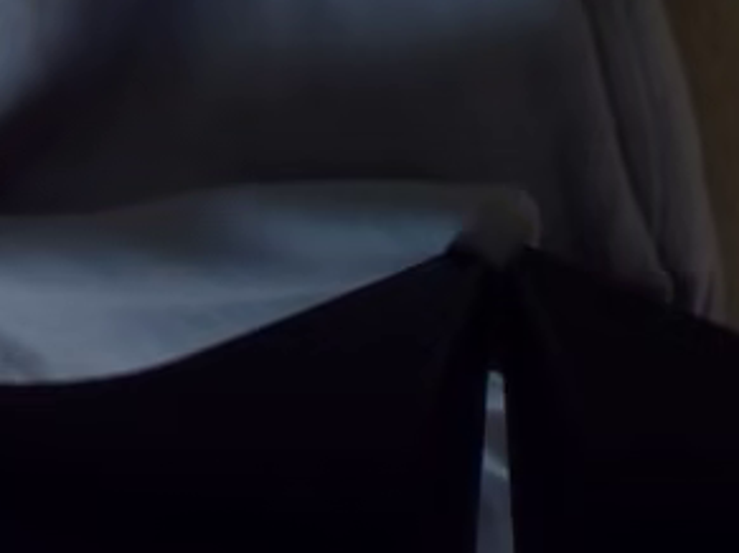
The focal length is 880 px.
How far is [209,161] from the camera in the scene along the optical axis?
0.160 meters

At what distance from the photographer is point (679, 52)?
0.485 feet

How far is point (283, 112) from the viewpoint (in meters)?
0.151

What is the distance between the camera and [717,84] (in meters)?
0.148

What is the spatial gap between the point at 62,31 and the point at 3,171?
1.43 inches

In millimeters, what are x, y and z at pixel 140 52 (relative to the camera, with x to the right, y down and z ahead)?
(-44, -41, 160)

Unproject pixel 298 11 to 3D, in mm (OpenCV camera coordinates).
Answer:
(-13, -44, 143)

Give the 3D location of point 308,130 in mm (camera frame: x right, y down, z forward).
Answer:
(-11, -25, 149)

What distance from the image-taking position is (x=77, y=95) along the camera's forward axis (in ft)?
0.545

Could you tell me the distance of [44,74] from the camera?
0.539 ft

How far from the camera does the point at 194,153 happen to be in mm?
161

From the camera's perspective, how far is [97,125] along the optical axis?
16.8cm

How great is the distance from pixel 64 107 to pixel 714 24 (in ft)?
0.417

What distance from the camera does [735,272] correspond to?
16.4cm
